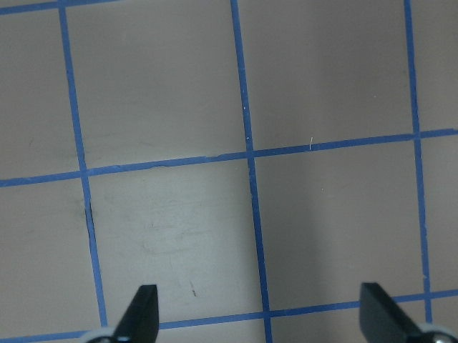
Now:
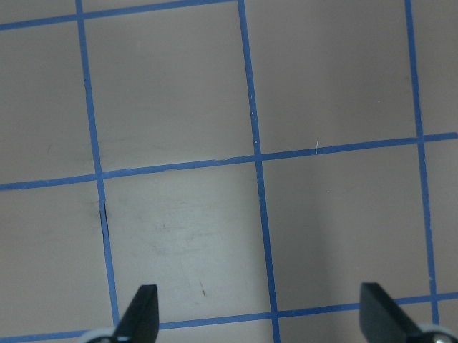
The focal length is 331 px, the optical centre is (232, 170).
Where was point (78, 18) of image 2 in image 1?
[59, 6]
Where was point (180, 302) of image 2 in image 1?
[170, 303]
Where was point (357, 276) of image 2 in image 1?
[350, 274]
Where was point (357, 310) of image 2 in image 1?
[351, 309]
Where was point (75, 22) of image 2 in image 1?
[56, 10]
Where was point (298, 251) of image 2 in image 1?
[290, 250]
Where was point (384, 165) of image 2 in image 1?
[380, 162]
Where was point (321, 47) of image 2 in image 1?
[316, 39]
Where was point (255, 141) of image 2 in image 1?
[247, 137]
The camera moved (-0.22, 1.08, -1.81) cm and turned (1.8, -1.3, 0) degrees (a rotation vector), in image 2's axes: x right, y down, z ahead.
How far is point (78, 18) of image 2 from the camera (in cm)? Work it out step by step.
In image 1: (59, 6)
Lens distortion: small
With the camera's turn undone = (59, 6) rotated by (-1.8, 1.3, 0) degrees = (71, 21)
Shift in x = 71 - 78 = -7 px, too small to triangulate
Depth ≈ 49.2 cm
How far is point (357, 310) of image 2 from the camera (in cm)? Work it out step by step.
In image 1: (351, 309)
Lens distortion: small
With the camera's turn undone = (351, 309) rotated by (-1.8, 1.3, 0) degrees = (361, 323)
Shift in y = 323 - 310 = 13 px
Pixels from centre = 323 - 170 = 153 px
Depth = (focal length · move down - pixels from centre · move ahead) / shift = (331 · 1.08 - 153 · (-1.81)) / 13 = (357.48 - (-276.93)) / 13 = 634.41 / 13 = 48.8 cm
